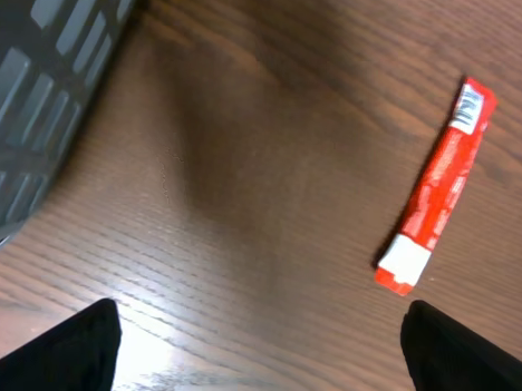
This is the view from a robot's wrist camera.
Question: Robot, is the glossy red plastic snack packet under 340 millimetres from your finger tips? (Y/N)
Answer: Y.

